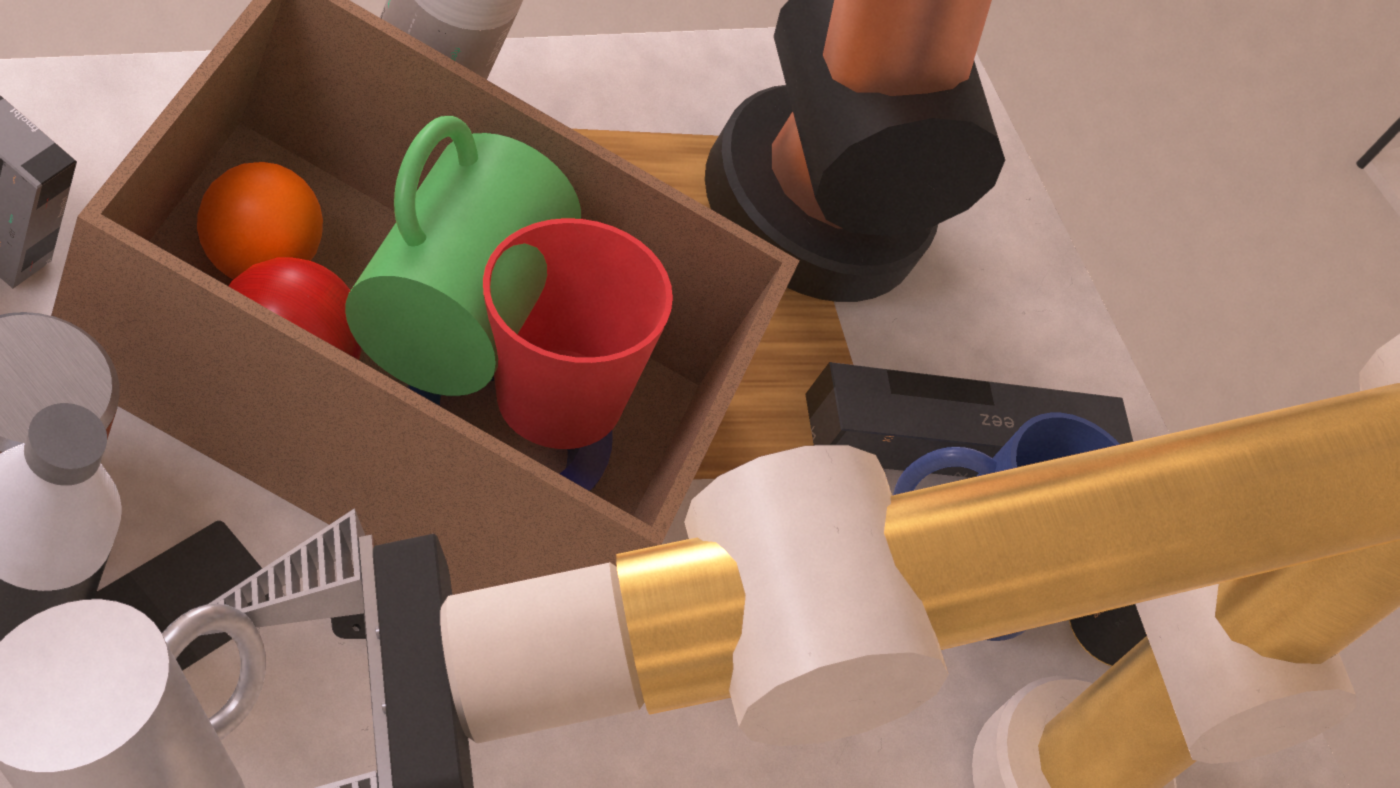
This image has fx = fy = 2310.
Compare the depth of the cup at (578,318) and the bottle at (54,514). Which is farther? cup
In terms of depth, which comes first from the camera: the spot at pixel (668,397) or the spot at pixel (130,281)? spot at pixel (130,281)
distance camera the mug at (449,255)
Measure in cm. 109
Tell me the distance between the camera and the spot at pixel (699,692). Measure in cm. 85
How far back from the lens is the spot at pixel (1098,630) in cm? 125
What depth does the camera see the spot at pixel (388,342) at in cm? 112
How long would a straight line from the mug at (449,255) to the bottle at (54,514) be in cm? 25
